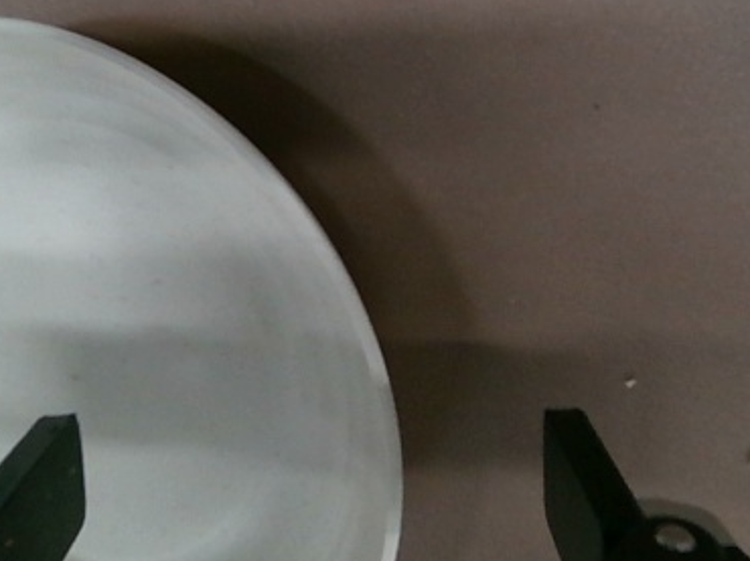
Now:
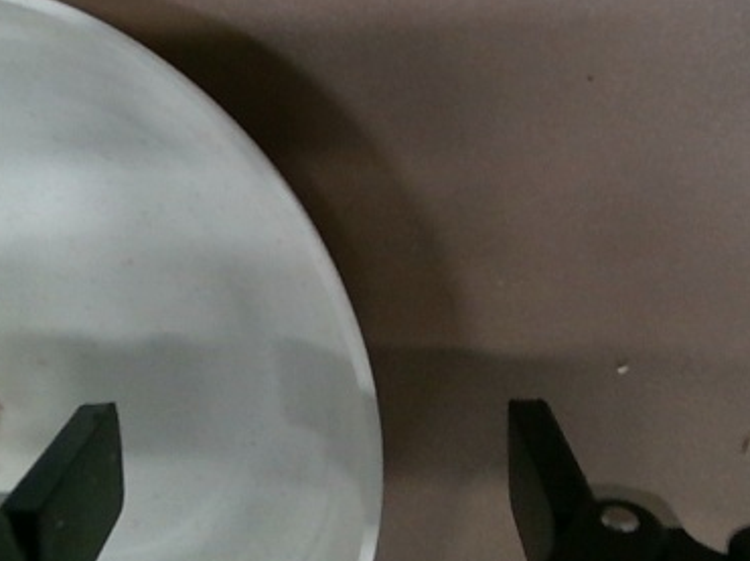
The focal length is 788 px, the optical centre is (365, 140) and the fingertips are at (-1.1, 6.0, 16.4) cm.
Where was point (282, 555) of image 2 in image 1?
[306, 560]
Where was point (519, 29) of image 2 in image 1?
[528, 59]
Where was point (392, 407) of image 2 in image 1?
[408, 400]
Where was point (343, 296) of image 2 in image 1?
[357, 295]
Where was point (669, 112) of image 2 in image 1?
[673, 135]
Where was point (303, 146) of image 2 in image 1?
[317, 160]
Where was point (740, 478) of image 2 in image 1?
[746, 488]
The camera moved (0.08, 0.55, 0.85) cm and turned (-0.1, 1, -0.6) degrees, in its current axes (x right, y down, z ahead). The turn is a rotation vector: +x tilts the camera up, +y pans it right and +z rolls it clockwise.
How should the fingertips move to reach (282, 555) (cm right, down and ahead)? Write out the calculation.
Same point in image 1: (306, 560)
Lens distortion: small
Corrected for the turn = (306, 560) rotated by (0.1, -1, 0.6) degrees = (288, 558)
Shift in x = 288 − 282 = 6 px, too small to triangulate
Estimated depth ≈ 18.6 cm
Right of the camera = (x − centre x) × depth ÷ focal length = (282 − 365) × 18.6 ÷ 788 = -2.0 cm
Down from the camera = (y − centre y) × depth ÷ focal length = (555 − 140) × 18.6 ÷ 788 = 9.8 cm
From the fingertips = (right, down, depth) − fingertips = (-2.0, 9.8, 18.6) − (-1.1, 6.0, 16.4) = (-0.9, 3.8, 2.2) cm
Between the fingers? no
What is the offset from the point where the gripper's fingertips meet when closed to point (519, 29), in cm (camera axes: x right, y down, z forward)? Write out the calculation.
Same point in image 1: (528, 59)
Lens distortion: small
Corrected for the turn = (528, 59) rotated by (0.1, -1, 0.6) degrees = (515, 60)
Shift in y = 60 − 29 = 31 px
Pixels from centre = 60 − 140 = -80 px
Depth = (focal length × move down − pixels from centre × move ahead) ÷ shift = (788 × 0.55 − (-80) × 0.85) ÷ 31 = (433.4 − (-68)) ÷ 31 = 501.4 ÷ 31 = 16.2 cm
Right of the camera = (x − centre x) × depth ÷ focal length = (519 − 365) × 16.2 ÷ 788 = 3.2 cm
Down from the camera = (y − centre y) × depth ÷ focal length = (29 − 140) × 16.2 ÷ 788 = -2.3 cm
From the fingertips = (right, down, depth) − fingertips = (3.2, -2.3, 16.2) − (-1.1, 6.0, 16.4) = (4.3, -8.3, -0.2) cm
Between the fingers? no
